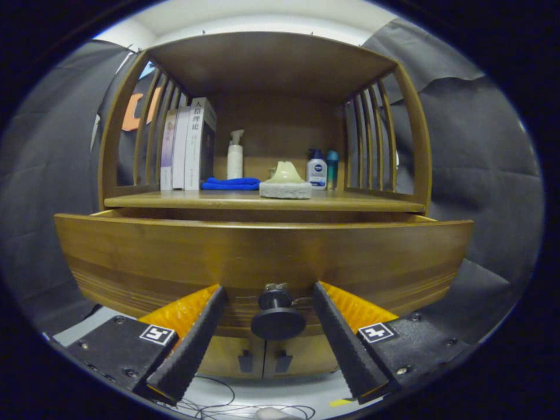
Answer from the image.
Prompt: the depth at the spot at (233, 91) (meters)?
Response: 0.475 m.

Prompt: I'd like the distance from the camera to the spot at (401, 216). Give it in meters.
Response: 0.276 m.

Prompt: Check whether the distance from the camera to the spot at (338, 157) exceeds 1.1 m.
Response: No.

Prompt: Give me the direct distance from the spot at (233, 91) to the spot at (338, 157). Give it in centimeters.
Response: 42.8 cm.

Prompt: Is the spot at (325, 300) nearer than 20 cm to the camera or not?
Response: Yes.

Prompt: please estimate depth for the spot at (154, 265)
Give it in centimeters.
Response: 12.5 cm.

